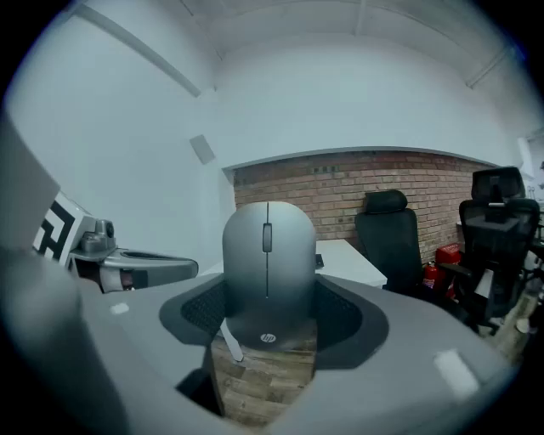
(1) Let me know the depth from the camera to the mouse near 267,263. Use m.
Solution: 0.073 metres, roughly.
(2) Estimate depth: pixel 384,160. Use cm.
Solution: Roughly 80.7 centimetres from the viewpoint.
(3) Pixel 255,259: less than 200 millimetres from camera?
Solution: yes
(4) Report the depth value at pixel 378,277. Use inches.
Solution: About 14.7 inches from the camera.
